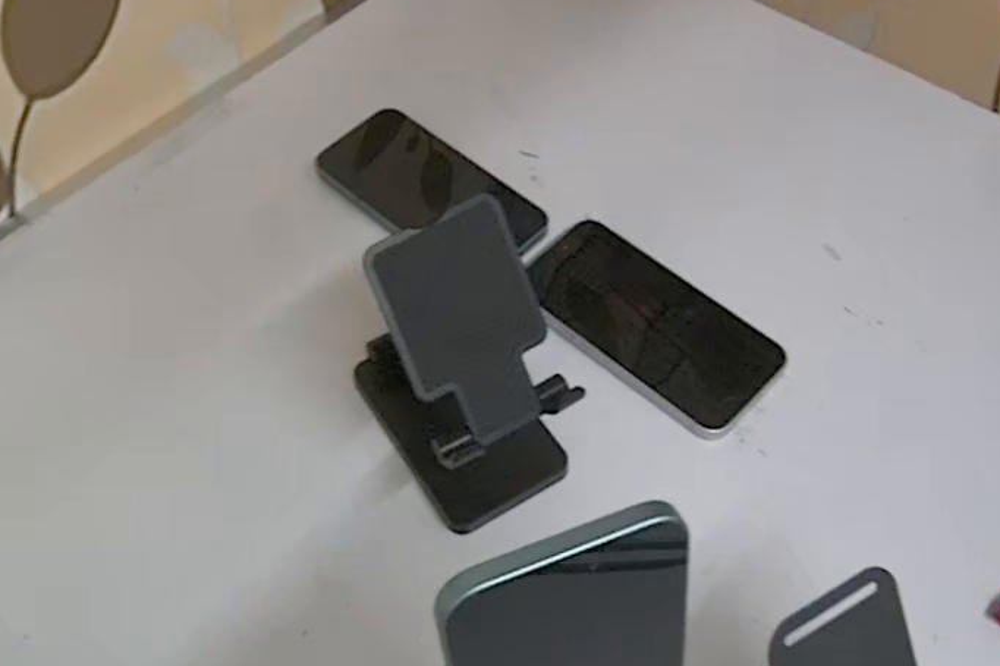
Based on the photo, the length of the dark phone near [619, 301] is estimated at 14 cm.
In this image, the depth of the dark phone near [619, 301] is roughly 55 cm.
